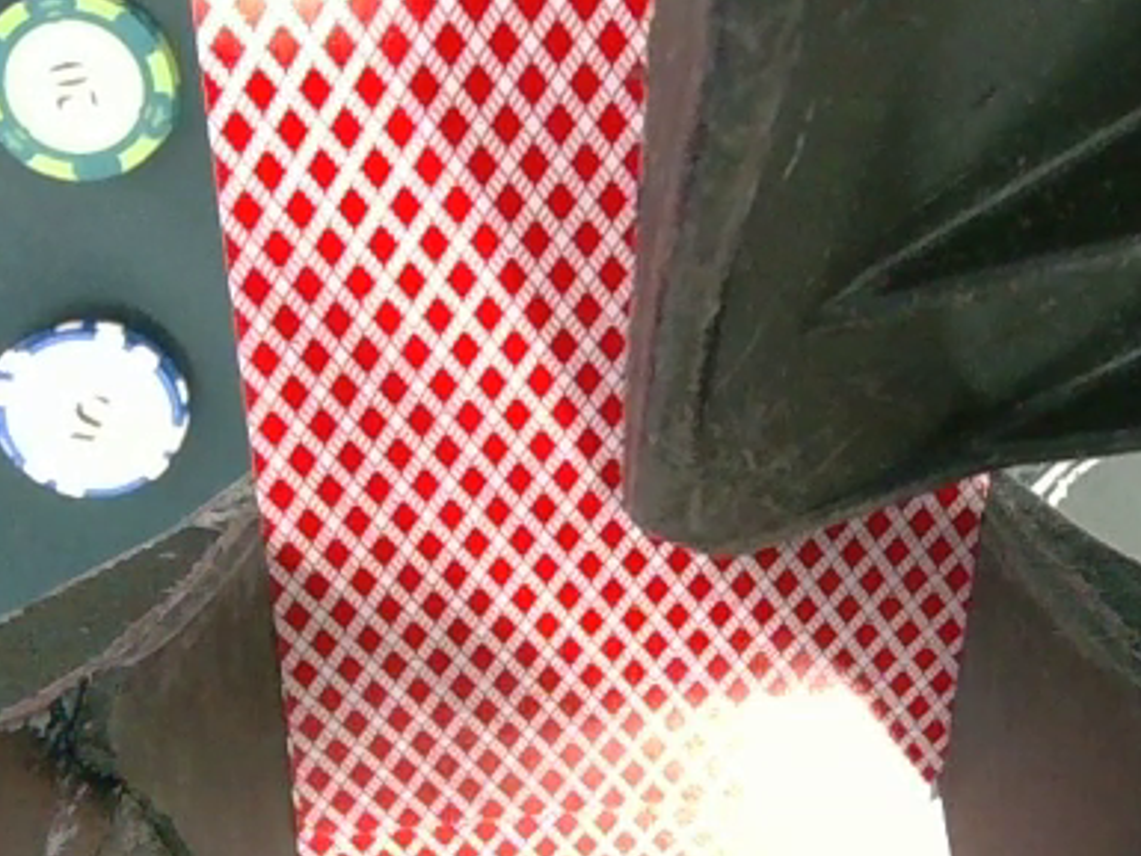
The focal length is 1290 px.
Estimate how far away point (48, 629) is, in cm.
8.7
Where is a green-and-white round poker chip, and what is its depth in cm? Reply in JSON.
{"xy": [78, 72], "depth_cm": 26.7}
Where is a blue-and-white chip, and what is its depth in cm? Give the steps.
Location: (87, 389)
Edge pixels: (87, 321), (87, 496)
Size in the image = 496 − 321 = 175 px
Real size ≈ 4.1 cm
Depth = focal length × real size ÷ size in the image = 1290 × 4.1 ÷ 175 = 30.2 cm
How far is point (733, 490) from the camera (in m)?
0.09
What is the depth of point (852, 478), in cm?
9.3
